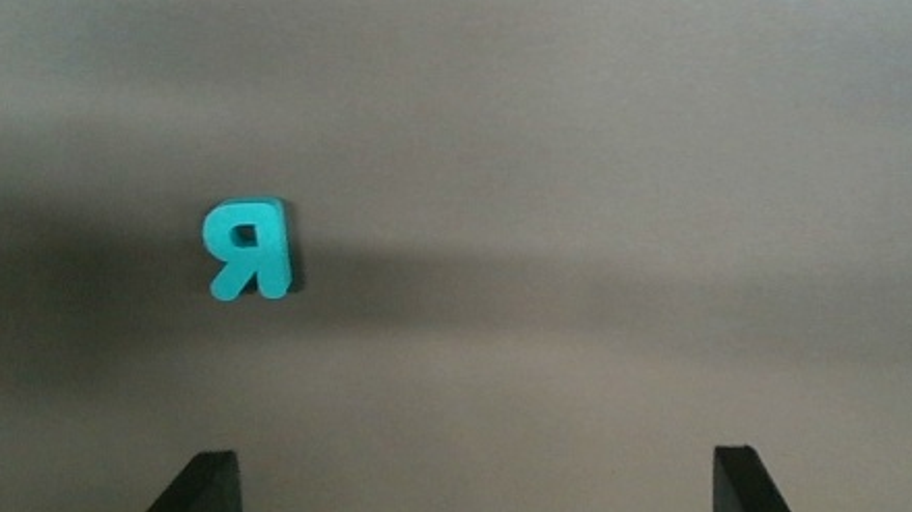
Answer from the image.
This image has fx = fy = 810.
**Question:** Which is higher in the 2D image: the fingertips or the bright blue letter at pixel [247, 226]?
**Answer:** The bright blue letter at pixel [247, 226]

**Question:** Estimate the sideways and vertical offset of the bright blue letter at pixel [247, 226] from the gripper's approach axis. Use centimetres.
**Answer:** Left: 8.2cm and up: 2.8cm

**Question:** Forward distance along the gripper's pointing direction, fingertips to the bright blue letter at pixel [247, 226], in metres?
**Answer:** Approx. 0.106m

